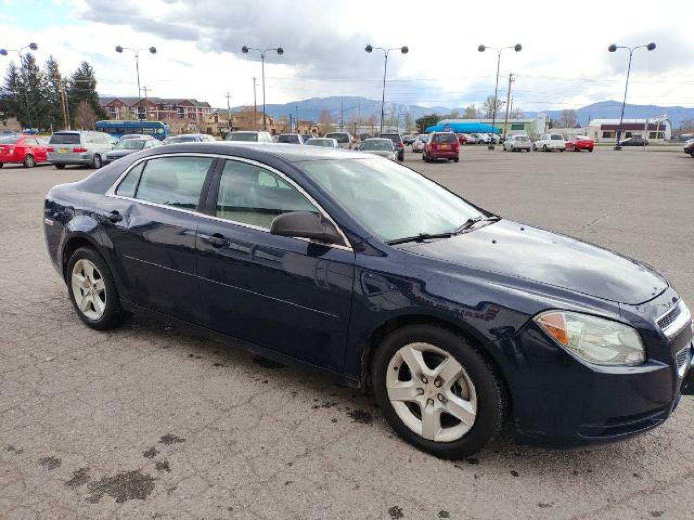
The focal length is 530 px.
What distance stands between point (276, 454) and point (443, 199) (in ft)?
7.09

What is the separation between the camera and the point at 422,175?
4.36 m

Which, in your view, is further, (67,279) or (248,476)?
(67,279)

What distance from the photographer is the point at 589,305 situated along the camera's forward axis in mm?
2412

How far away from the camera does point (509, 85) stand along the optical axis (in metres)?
72.8

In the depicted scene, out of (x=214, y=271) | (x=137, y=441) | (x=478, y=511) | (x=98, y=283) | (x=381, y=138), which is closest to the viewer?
(x=478, y=511)

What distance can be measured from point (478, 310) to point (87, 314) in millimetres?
3409

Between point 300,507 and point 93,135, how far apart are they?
81.1 feet

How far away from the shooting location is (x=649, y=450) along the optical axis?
2811 millimetres

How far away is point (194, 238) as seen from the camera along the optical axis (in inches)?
138

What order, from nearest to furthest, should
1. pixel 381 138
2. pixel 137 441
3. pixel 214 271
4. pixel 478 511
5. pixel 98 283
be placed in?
pixel 478 511, pixel 137 441, pixel 214 271, pixel 98 283, pixel 381 138

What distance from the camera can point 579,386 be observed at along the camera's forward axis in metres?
2.34

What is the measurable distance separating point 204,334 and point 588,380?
2434mm

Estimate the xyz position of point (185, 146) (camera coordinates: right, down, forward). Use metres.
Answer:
(-1.21, -0.86, 3.95)

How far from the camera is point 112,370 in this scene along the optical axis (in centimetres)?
365

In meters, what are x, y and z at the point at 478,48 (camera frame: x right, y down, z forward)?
(9.88, -15.87, 39.34)

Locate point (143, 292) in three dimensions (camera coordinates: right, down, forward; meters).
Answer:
(-1.51, 0.24, 3.91)

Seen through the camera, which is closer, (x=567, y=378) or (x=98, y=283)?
(x=567, y=378)

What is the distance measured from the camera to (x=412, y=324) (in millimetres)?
2713

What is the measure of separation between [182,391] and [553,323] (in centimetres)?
230

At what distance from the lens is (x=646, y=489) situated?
2.49 metres

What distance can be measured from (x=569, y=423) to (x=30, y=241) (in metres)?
8.04
